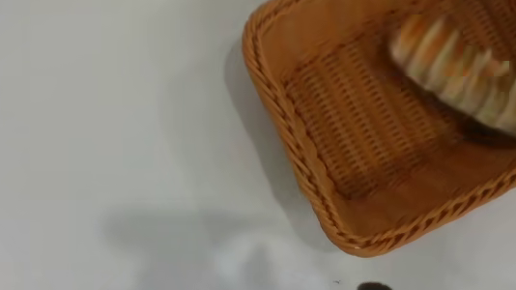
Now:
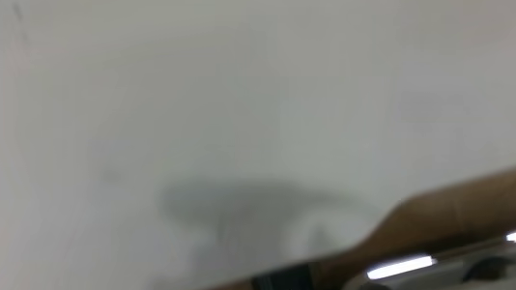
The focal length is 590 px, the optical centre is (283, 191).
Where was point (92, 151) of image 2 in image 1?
out of view
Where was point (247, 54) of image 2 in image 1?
out of view
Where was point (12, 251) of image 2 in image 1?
out of view
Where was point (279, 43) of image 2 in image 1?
out of view
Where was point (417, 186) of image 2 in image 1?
out of view
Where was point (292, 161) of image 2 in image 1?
out of view
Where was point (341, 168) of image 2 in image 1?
out of view
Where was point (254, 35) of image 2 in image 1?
out of view
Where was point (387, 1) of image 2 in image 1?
out of view
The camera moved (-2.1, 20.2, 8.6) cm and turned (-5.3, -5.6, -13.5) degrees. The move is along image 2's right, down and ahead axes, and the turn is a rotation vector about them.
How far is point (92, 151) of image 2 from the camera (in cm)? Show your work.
In image 1: out of view, so can't triangulate
Depth by eye ≈ 42.8 cm
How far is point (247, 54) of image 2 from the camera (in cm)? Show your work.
In image 1: out of view, so can't triangulate
Depth by eye ≈ 43.0 cm
